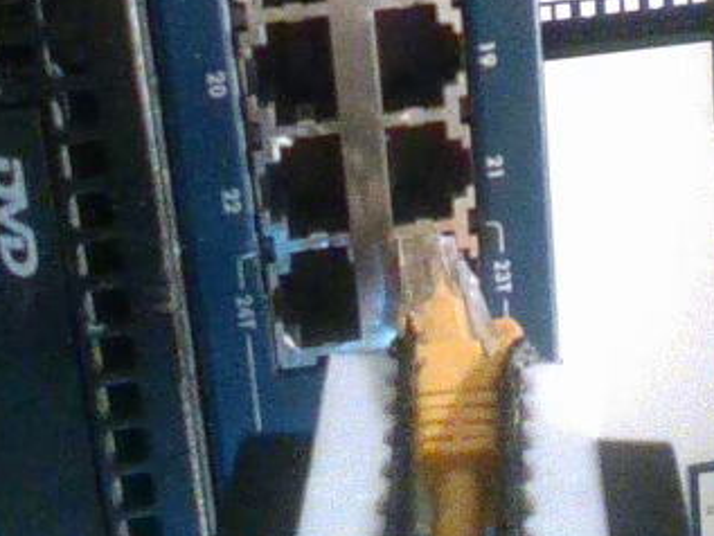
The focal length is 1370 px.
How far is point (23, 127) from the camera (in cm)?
14.3
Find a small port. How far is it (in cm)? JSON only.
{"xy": [417, 43], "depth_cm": 15.9}
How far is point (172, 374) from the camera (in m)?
0.154
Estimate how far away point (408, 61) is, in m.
0.159
